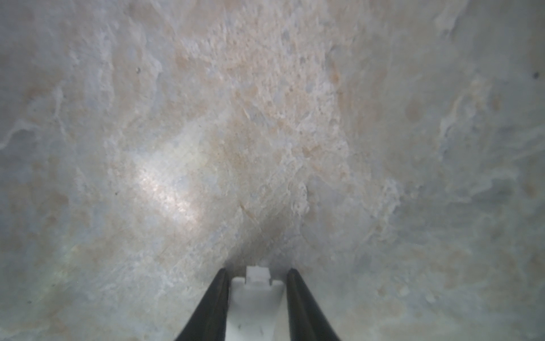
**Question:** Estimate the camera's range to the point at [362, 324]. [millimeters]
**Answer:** About 105 millimeters.

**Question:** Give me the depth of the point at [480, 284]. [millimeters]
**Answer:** I'd estimate 100 millimeters.

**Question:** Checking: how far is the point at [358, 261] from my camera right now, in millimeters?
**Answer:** That's 96 millimeters.

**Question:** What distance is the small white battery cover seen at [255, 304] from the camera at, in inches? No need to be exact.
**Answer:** Around 4 inches.

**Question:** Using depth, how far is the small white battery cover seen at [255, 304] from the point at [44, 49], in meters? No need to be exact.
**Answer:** ~0.13 meters

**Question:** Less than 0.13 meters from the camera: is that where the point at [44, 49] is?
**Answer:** Yes.

